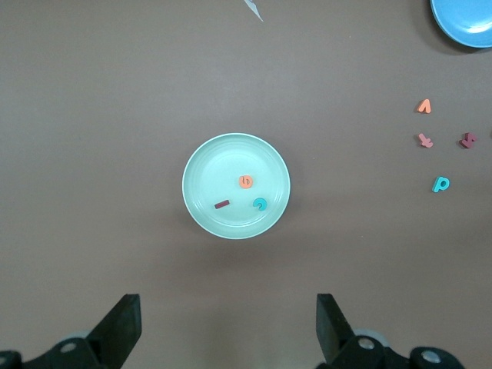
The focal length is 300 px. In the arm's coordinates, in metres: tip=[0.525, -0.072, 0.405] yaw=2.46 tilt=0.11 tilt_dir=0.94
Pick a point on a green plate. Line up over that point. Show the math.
Green plate: at (215, 165)
Going straight down, the gripper lands at: (241, 179)
Offset right in the picture ≈ -0.048 m
Offset up in the picture ≈ 0.027 m
Picture right, in the arm's axes = (cos(yaw), sin(yaw)) = (cos(2.46), sin(2.46)) = (-0.777, 0.630)
Picture up, in the arm's axes = (-sin(yaw), cos(yaw)) = (-0.630, -0.777)
Move = offset right × picture right + offset up × picture up = -0.048 × (-0.777, 0.630) + 0.027 × (-0.630, -0.777) = (0.020, -0.051) m
New position = tip + move = (0.525, -0.072) + (0.020, -0.051) = (0.545, -0.123) m
Length of the move = √(0.020² + (-0.051)²) = 0.055 m
Lined up before the move (within 0.02 m)? 0.055 ≥ 0.02, so no
